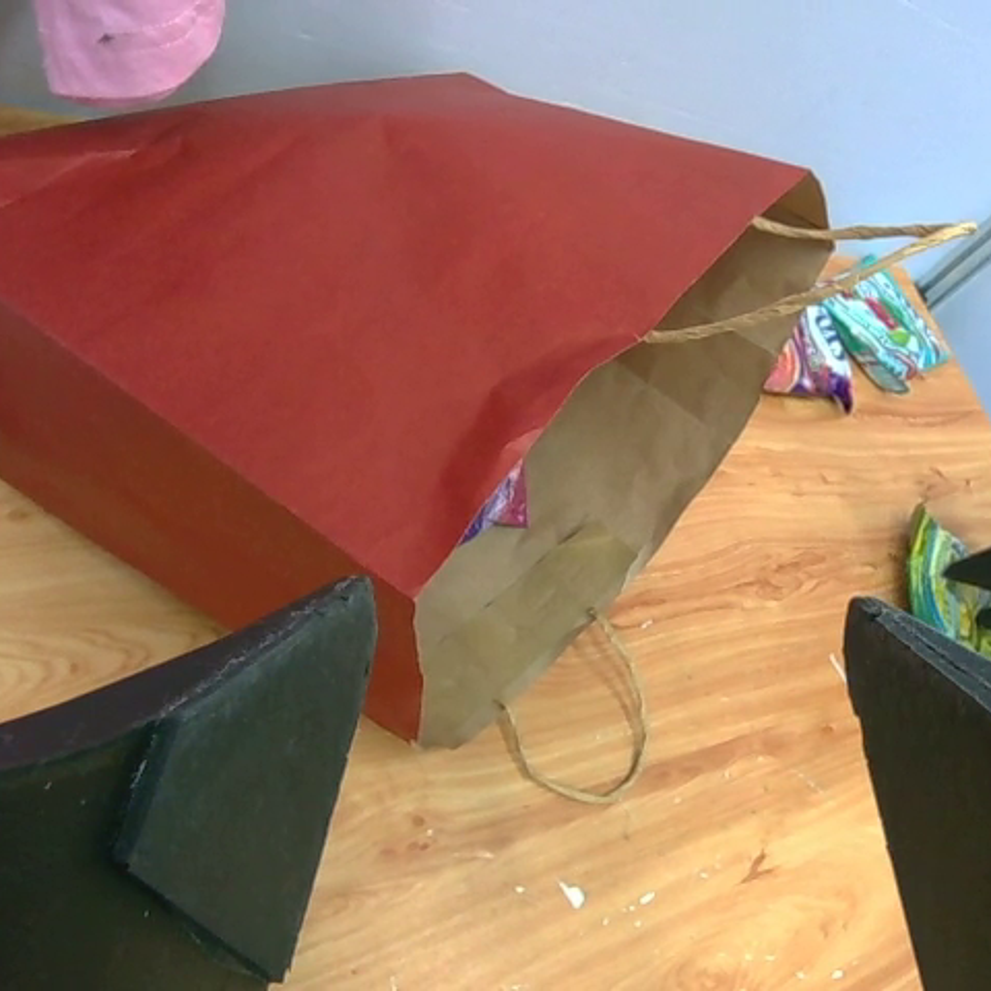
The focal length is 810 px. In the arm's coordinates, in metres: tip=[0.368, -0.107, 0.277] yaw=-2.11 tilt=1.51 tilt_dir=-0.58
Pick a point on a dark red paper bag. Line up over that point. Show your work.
Dark red paper bag: at (259, 335)
Going straight down, the gripper lands at: (314, 864)
Offset right in the image ≈ -0.080 m
Offset up in the image ≈ 0.124 m
Image right, in the arm's axes = (cos(yaw), sin(yaw)) = (cos(-2.11), sin(-2.11)) = (-0.513, -0.858)
Image up, in the arm's axes = (-sin(yaw), cos(yaw)) = (0.858, -0.513)
Move = offset right × image right + offset up × image up = -0.080 × (-0.513, -0.858) + 0.124 × (0.858, -0.513) = (0.147, 0.005) m
Goal = tip + move = (0.368, -0.107) + (0.147, 0.005) = (0.515, -0.102) m
Length of the move = √(0.147² + 0.005²) = 0.147 m
Lined up before the move (within 0.02 m)? 0.147 ≥ 0.02, so no
